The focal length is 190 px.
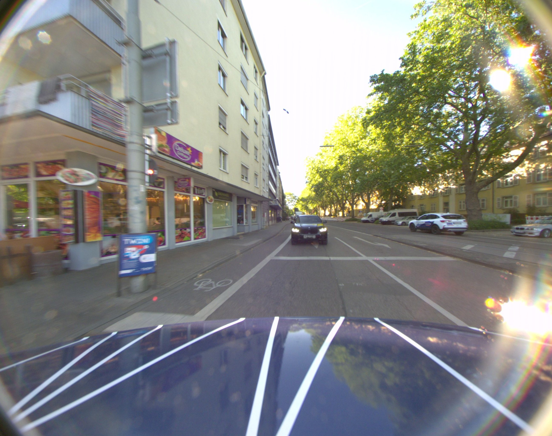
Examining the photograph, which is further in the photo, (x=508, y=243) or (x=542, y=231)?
(x=542, y=231)

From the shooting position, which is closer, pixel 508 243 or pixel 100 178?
pixel 100 178

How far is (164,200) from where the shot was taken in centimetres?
810

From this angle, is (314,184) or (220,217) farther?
(314,184)

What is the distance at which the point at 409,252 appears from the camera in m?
9.11

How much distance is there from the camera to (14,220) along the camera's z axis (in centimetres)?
644

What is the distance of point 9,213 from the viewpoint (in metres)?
6.21

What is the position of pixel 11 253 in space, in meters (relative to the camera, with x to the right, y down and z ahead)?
(-6.28, 0.78, 4.59)

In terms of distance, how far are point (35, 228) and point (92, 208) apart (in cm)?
207

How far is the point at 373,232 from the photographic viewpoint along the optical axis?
2001cm

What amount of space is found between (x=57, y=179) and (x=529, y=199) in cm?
4150

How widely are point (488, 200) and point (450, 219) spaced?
2533cm

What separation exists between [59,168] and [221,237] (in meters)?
8.34

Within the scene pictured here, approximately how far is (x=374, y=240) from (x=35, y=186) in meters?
16.0

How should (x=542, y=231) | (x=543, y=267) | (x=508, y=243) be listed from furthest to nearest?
(x=542, y=231), (x=508, y=243), (x=543, y=267)

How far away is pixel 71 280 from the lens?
16.1 ft

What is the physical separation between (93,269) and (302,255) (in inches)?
291

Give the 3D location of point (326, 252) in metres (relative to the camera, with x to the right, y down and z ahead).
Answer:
(2.51, 1.61, 9.79)

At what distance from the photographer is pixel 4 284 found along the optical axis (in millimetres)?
4440

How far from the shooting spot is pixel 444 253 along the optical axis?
26.2ft

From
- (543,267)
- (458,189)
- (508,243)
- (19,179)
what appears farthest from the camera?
(458,189)

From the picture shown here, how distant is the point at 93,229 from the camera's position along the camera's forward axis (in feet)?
17.5

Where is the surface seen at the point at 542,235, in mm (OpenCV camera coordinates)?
(17302, 973, 12614)
